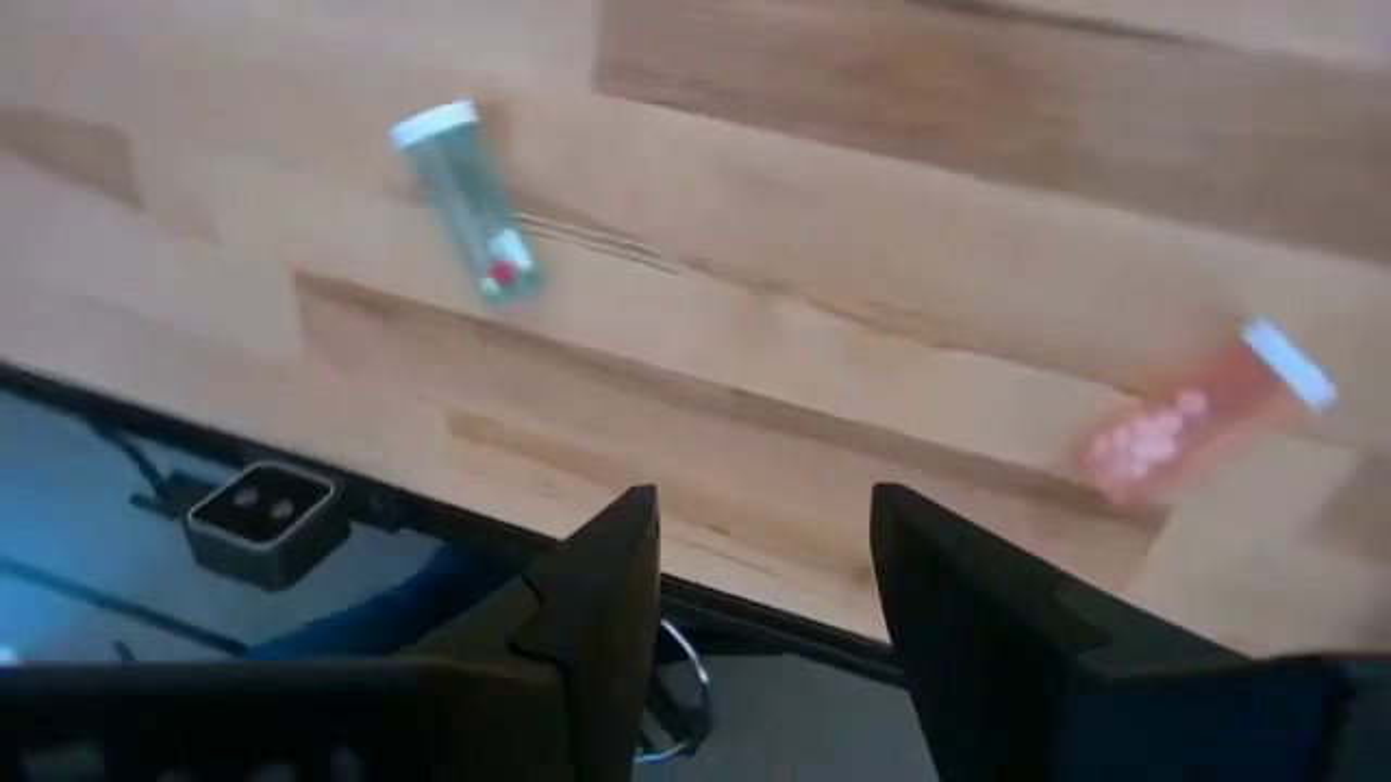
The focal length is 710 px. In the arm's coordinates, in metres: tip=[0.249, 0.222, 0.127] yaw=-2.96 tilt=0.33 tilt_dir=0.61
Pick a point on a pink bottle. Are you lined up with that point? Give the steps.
Pink bottle: at (1207, 413)
Where the gripper would land: (869, 260)
Error right in the picture ≈ 0.108 m
Error up in the picture ≈ -0.039 m
Picture right, in the arm's axes = (cos(yaw), sin(yaw)) = (cos(-2.96), sin(-2.96)) = (-0.984, -0.181)
Picture up, in the arm's axes = (-sin(yaw), cos(yaw)) = (0.181, -0.984)
Move = error right · picture right + error up · picture up = 0.108 · (-0.984, -0.181) + (-0.039) · (0.181, -0.984) = (-0.113, 0.019) m
Goal = tip + move = (0.249, 0.222) + (-0.113, 0.019) = (0.136, 0.241) m
Distance to move = √((-0.113)² + 0.019²) = 0.115 m
Lined up (within 0.02 m)? 0.115 ≥ 0.02, so no
